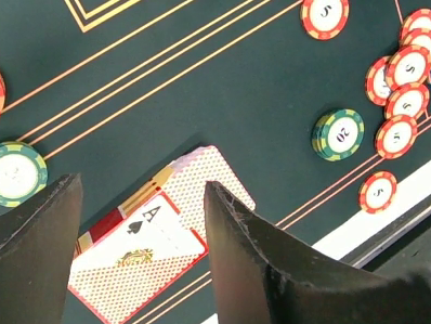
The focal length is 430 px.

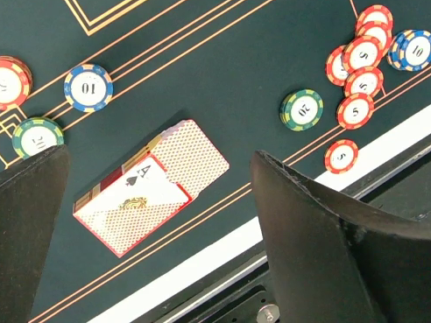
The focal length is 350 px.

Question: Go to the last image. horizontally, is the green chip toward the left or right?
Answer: Left

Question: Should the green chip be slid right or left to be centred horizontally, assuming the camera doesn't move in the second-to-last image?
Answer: Right

